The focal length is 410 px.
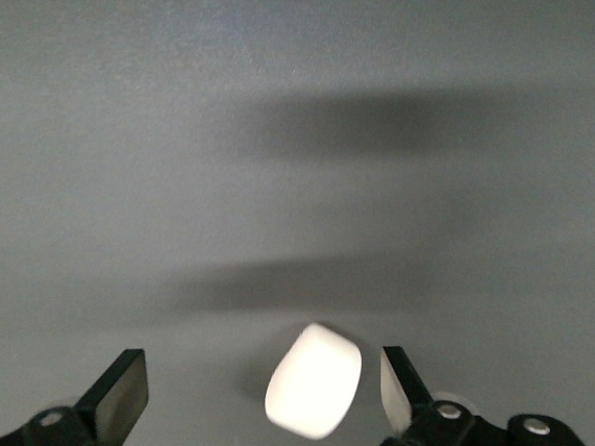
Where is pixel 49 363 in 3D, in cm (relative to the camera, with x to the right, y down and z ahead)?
(-15.7, 8.9, 25.1)

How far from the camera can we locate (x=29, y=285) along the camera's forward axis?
9.17 inches

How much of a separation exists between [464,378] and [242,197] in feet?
0.580

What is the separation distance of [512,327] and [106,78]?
0.260 m

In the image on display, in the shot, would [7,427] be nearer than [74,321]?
No

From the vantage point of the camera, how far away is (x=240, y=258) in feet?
0.742

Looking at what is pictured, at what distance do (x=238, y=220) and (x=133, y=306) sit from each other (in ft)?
0.277

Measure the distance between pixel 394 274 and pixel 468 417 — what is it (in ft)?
0.415

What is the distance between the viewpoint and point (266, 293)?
233mm

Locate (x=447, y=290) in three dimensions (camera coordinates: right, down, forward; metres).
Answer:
(0.085, 0.038, 0.231)

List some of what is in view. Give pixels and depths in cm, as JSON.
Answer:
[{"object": "bun", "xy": [313, 380], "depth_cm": 22.1}]

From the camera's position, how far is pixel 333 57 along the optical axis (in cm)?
19.1

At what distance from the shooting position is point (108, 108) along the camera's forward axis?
0.200 metres

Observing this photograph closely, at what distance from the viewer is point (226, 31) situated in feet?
0.616

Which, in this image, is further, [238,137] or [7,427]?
[7,427]

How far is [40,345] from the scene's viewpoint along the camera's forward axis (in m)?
0.247

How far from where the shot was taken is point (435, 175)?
20.9 cm

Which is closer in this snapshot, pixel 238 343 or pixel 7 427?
pixel 238 343
